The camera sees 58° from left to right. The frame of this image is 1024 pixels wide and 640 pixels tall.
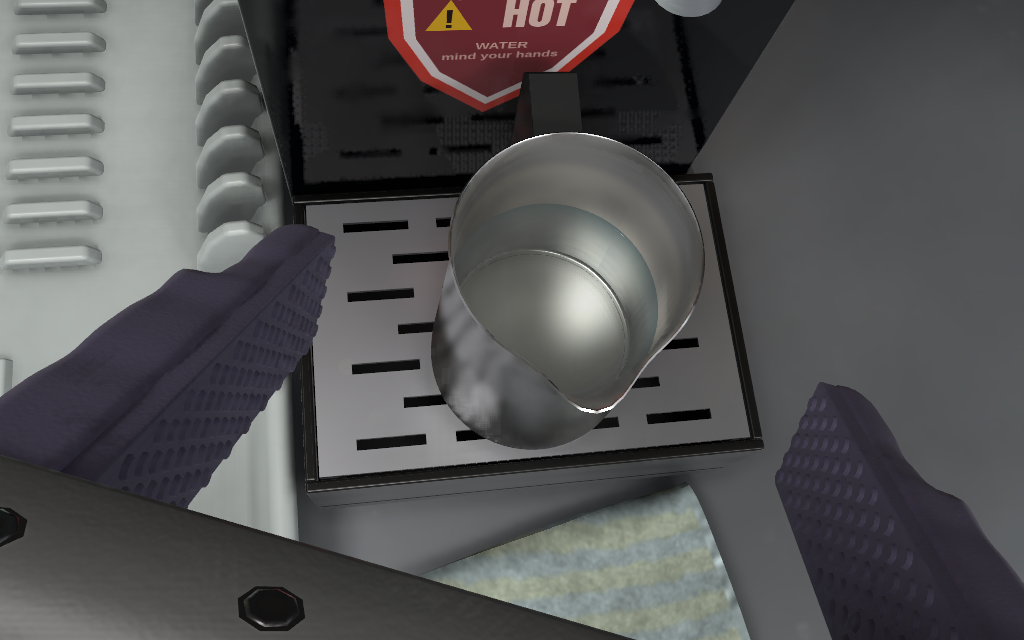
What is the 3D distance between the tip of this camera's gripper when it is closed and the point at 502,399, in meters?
0.10

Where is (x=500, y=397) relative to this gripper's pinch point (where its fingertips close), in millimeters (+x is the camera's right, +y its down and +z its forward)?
(-13, 15, 93)

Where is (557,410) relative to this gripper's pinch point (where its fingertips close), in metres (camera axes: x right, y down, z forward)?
(0.003, 0.018, 0.082)

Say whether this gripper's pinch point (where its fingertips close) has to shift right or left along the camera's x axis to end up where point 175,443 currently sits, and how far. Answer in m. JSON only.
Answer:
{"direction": "left", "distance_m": 0.051}

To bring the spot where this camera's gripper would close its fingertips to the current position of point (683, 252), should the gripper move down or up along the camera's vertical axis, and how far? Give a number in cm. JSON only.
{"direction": "up", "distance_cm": 2.7}

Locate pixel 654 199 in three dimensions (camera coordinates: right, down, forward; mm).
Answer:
(41, -34, 266)

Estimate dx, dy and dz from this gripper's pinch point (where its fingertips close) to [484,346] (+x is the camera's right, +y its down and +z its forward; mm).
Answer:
(-17, -1, 64)

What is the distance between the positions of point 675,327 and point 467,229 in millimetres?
71

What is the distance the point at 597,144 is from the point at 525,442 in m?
0.11

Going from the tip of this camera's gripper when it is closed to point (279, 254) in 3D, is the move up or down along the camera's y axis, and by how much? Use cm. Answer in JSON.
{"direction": "up", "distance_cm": 2.0}

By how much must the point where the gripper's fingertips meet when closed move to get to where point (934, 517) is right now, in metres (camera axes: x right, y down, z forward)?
(0.052, 0.021, -0.048)

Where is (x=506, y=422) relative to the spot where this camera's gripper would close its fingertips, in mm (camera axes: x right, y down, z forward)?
(-12, 25, 113)

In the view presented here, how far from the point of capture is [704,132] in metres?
0.34

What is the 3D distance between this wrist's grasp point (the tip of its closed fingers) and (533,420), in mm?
102

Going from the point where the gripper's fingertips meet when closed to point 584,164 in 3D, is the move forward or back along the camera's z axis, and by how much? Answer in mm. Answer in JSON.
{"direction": "forward", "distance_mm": 84}

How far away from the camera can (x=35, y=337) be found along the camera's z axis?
1.180ft

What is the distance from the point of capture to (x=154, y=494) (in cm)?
11.0

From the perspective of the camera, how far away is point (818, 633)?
37.8cm

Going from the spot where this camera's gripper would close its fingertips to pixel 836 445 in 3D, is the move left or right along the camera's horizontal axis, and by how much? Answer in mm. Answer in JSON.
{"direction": "right", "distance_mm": 47}

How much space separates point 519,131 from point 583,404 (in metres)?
0.11
